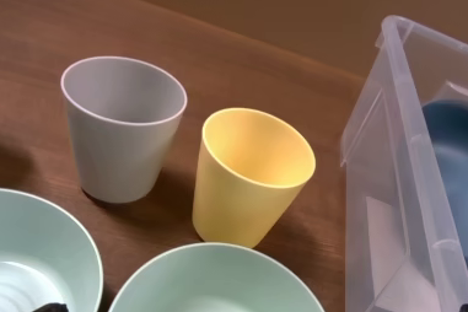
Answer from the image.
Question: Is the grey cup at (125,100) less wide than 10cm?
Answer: yes

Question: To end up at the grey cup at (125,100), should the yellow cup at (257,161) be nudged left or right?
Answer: left

